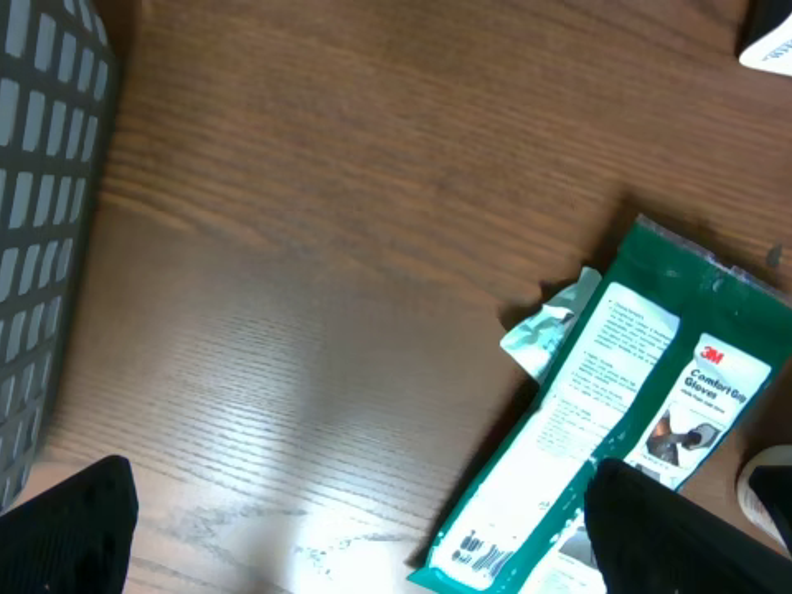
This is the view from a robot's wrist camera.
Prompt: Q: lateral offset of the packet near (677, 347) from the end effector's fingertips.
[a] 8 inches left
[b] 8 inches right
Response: b

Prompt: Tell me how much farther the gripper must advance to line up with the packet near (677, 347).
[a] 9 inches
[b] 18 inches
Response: a

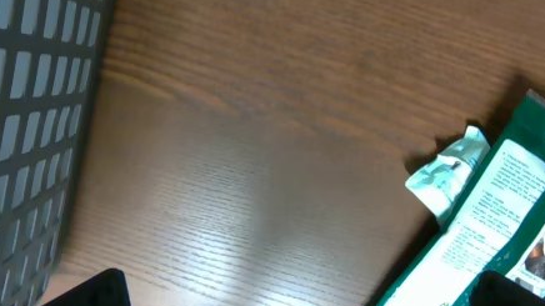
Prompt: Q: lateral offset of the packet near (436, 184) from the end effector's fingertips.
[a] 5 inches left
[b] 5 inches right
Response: b

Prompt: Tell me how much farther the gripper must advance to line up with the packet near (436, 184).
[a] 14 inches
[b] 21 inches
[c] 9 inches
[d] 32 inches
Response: c

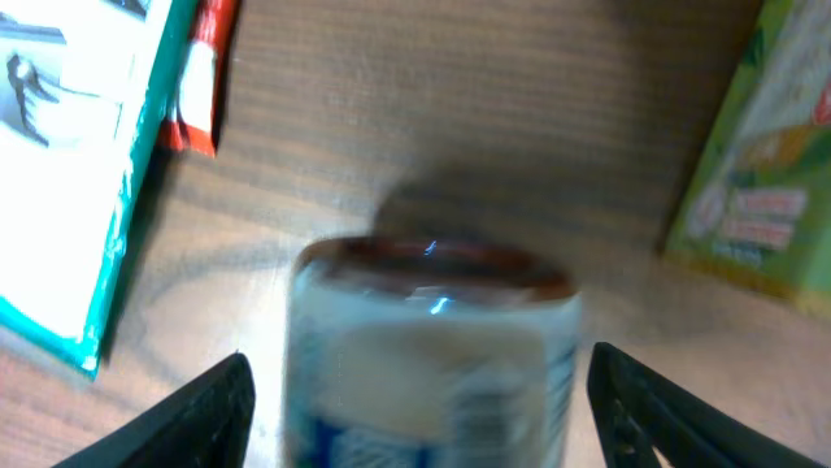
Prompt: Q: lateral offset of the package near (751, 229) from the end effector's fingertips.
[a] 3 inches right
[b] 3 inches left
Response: a

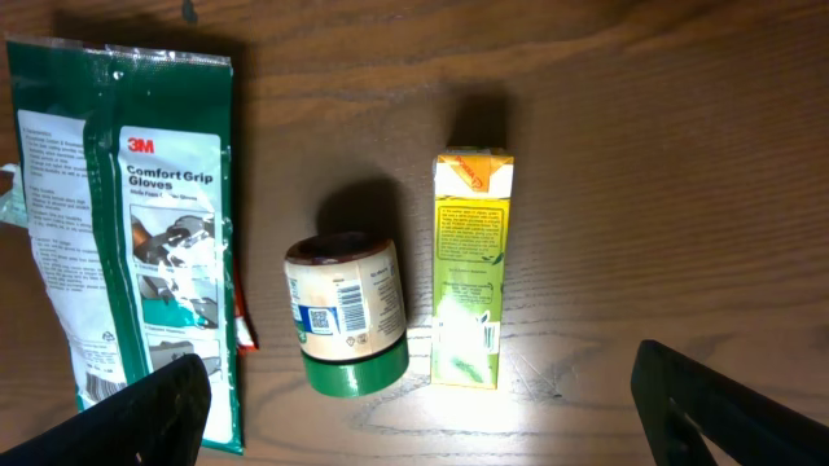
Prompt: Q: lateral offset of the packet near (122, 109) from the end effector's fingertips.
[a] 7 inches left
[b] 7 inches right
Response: a

